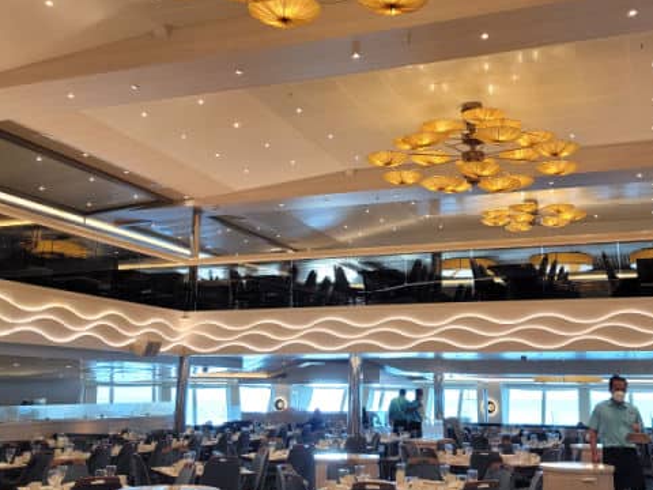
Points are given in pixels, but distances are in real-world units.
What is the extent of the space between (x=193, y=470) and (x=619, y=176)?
402 inches

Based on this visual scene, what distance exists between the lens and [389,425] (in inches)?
662

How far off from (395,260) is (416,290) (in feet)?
2.42

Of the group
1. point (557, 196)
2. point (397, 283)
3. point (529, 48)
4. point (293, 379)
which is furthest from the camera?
point (293, 379)

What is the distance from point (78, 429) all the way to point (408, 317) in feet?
24.5

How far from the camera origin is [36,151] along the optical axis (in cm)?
1491

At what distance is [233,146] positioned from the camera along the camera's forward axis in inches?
579

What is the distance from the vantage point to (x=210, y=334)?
16.2 m

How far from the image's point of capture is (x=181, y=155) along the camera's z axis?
1521cm

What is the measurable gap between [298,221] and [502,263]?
799cm

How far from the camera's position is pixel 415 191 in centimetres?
1550

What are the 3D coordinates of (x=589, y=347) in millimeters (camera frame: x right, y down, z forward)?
(4505, 1748, 12828)

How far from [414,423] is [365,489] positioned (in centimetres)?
1016

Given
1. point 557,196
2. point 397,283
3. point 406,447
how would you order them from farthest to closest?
1. point 557,196
2. point 397,283
3. point 406,447

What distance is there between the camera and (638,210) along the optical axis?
1987cm

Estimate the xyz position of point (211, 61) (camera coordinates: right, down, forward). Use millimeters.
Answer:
(-1479, -2368, 9689)

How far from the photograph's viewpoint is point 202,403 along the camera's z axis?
86.7ft

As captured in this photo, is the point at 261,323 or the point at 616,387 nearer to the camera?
the point at 616,387

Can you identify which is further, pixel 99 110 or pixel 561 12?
pixel 99 110

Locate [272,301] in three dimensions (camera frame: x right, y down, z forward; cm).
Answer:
(-109, 114, 1570)

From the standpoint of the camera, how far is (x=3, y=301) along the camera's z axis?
12056mm

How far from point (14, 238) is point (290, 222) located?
9.43 metres
